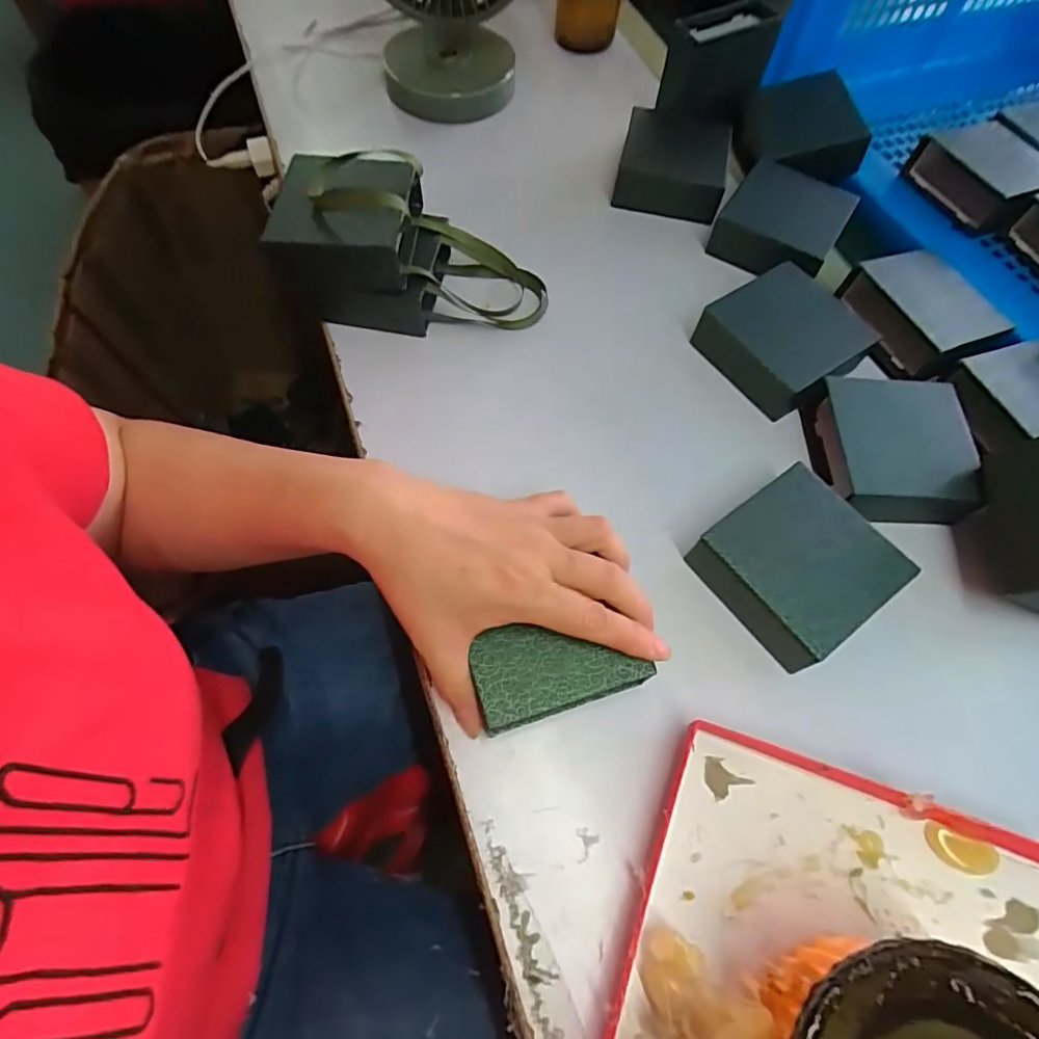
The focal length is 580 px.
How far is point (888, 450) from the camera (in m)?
0.369
